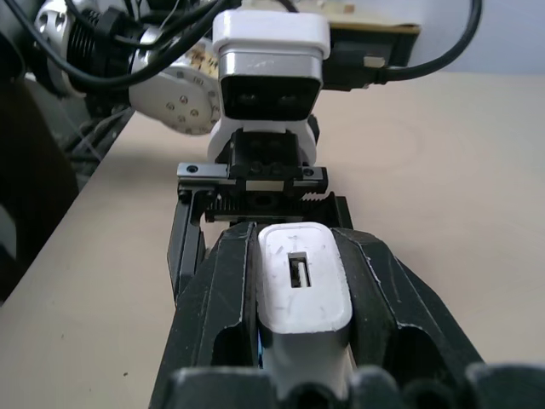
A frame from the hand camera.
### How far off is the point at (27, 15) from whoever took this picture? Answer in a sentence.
From the lens, the point at (27, 15) is about 20.4 centimetres away.

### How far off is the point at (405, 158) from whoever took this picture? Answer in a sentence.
From the lens, the point at (405, 158) is about 32.3 centimetres away.

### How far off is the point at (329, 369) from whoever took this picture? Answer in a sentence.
From the lens, the point at (329, 369) is about 7.8 centimetres away.

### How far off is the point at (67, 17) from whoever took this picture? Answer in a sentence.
From the lens, the point at (67, 17) is about 20.2 centimetres away.

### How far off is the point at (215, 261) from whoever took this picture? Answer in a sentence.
From the lens, the point at (215, 261) is about 7.5 centimetres away.

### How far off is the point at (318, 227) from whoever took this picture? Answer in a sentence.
From the lens, the point at (318, 227) is about 9.5 centimetres away.

